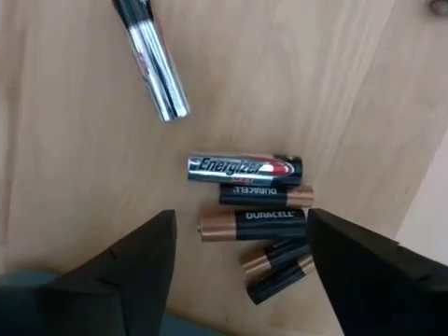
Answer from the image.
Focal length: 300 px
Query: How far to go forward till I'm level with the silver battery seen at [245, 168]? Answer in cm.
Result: It's 2.2 centimeters.
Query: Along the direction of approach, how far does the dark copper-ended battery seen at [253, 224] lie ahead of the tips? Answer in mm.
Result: Around 20 millimeters forward.
